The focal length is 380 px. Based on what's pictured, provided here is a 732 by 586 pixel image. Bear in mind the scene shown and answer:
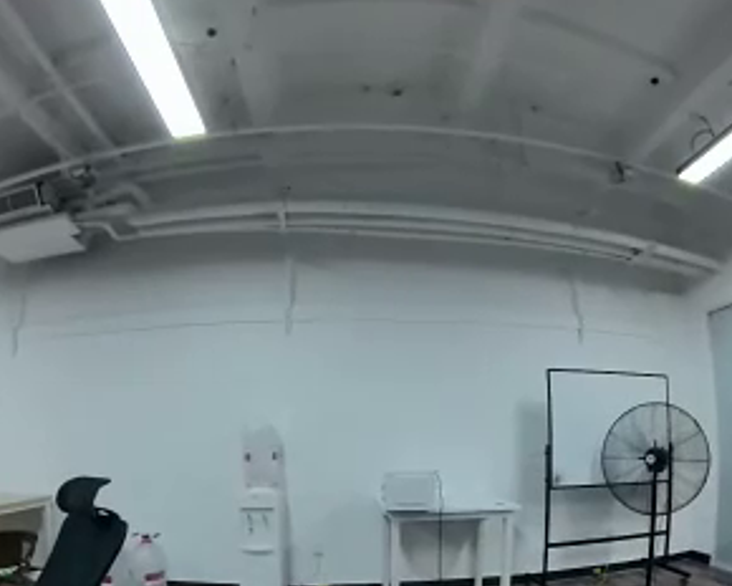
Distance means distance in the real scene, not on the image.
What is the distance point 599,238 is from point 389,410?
2.078 meters

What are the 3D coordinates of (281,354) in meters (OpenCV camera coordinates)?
(-0.628, 0.437, 2.787)

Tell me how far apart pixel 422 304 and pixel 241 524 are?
2.109m

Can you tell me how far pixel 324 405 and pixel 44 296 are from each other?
8.826 ft

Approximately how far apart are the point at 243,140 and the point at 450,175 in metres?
1.630

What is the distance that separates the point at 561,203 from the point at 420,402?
2.148m

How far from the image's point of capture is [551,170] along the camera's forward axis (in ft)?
10.142

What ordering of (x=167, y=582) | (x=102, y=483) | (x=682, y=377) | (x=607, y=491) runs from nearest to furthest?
1. (x=102, y=483)
2. (x=167, y=582)
3. (x=607, y=491)
4. (x=682, y=377)

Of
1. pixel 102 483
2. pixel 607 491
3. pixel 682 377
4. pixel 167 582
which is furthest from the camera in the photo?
pixel 682 377

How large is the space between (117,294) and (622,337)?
4.308 m

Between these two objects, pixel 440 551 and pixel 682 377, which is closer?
pixel 440 551

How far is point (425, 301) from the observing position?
3049mm

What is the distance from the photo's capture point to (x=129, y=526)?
2.167 metres

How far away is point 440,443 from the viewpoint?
2.612 meters

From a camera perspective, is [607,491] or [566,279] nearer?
[607,491]

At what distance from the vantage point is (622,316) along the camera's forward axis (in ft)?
10.369

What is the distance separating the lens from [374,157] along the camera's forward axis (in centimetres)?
308.8

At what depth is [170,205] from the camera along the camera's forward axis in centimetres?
296.3

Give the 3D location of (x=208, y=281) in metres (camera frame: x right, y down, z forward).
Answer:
(-1.235, -0.136, 2.985)

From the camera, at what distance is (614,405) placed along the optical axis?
258.1 centimetres

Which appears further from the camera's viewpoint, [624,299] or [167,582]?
[624,299]

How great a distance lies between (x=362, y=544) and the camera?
7.472 ft

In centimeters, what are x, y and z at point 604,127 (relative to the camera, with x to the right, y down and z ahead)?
(196.6, -152.4, 309.0)
